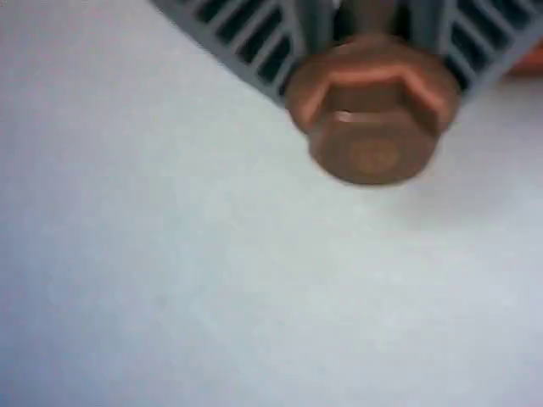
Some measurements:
> What depth does the camera see the spot at (501,88) at in inches? Roughly is fine.
The z-distance from the camera to the spot at (501,88) is 5 inches.
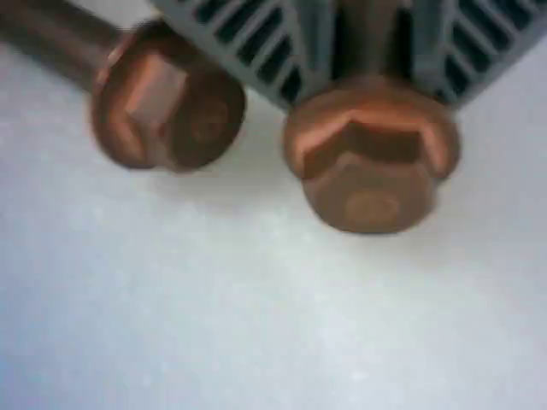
> What depth does the camera see the spot at (545,98) at in inches? Roughly is fine.
The z-distance from the camera to the spot at (545,98) is 5 inches.
